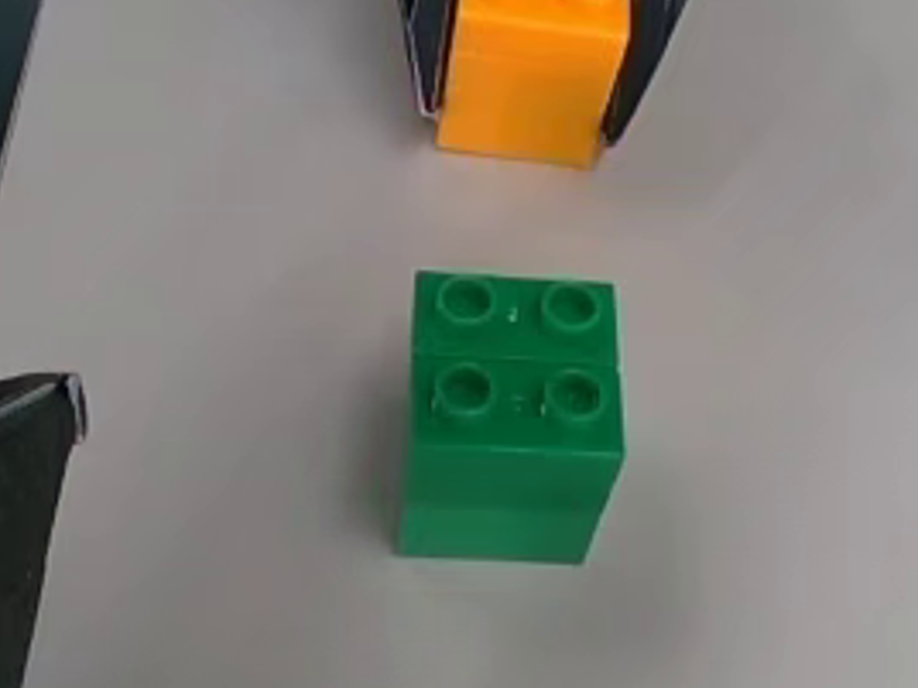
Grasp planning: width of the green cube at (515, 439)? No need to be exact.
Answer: Something like 3 cm.
